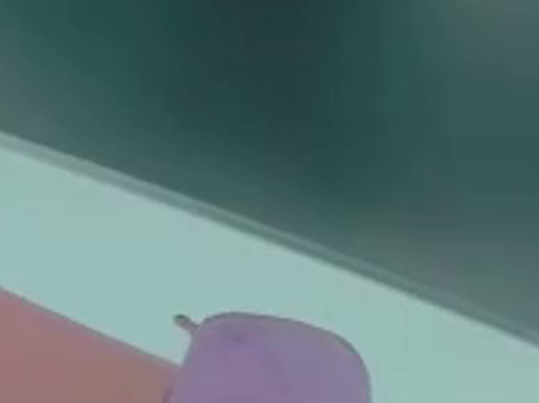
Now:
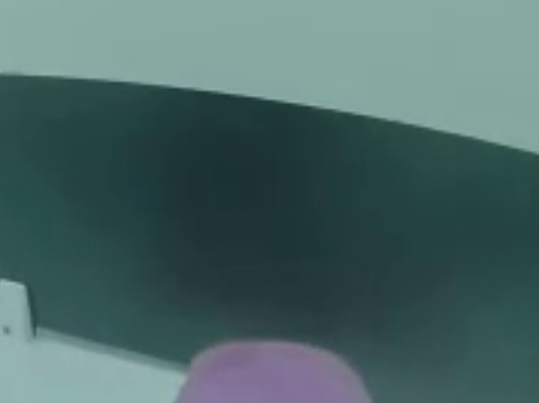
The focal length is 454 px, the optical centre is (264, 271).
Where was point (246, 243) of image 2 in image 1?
[205, 21]
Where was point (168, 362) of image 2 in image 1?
[114, 173]
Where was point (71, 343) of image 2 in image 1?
[0, 142]
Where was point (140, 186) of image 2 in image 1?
out of view
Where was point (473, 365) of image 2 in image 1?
[475, 223]
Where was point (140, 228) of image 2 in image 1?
out of view
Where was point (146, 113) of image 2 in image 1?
out of view
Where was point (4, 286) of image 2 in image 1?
out of view
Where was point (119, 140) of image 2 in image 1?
out of view
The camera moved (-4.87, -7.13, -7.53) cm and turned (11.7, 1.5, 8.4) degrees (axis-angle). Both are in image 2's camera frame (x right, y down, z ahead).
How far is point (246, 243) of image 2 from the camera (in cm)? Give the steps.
Same point in image 1: (205, 21)
Lens distortion: too large to triangulate
Estimated depth ~ 36.7 cm
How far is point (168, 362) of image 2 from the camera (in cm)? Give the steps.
Same point in image 1: (114, 173)
Lens distortion: too large to triangulate
Estimated depth ~ 41.2 cm
